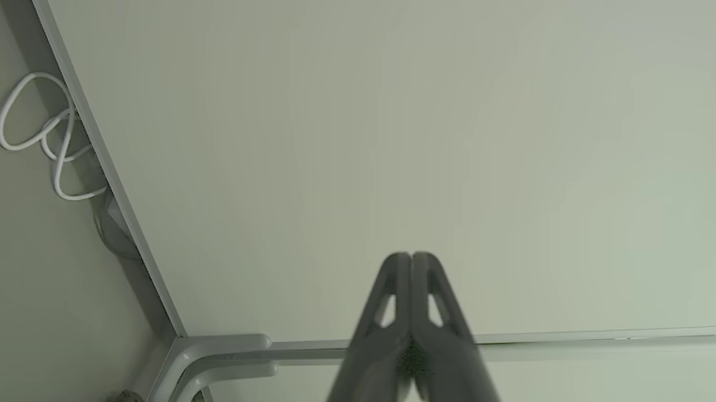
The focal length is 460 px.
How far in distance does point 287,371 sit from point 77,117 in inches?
23.72

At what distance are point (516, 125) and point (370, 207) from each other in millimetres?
264

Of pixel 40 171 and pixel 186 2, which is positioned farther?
pixel 40 171

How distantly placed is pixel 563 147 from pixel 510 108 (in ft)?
0.350

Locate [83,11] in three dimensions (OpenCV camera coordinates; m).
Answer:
(-0.354, -0.246, 0.656)

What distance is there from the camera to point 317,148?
719 millimetres

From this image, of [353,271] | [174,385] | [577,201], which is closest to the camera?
[577,201]

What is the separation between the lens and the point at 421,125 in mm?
683

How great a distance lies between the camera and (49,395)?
701 mm

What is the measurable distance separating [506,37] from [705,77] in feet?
0.963

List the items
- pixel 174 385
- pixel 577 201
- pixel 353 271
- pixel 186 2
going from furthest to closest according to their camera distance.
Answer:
pixel 174 385
pixel 353 271
pixel 577 201
pixel 186 2

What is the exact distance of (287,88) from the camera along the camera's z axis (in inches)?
26.72

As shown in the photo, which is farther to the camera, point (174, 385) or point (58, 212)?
point (174, 385)

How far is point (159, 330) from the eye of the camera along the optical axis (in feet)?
3.276

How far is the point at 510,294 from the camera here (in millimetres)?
821

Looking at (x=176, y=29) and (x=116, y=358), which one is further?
(x=116, y=358)

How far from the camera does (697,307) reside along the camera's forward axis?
79.1 centimetres

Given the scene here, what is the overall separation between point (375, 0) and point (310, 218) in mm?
349

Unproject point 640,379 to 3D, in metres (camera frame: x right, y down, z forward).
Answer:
(0.594, 0.377, 0.869)

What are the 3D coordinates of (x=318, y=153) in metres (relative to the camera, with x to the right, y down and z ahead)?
(-0.058, -0.072, 0.722)

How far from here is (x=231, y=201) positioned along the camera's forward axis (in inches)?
30.73

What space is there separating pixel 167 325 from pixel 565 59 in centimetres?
93.5

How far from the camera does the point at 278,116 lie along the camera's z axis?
0.700m
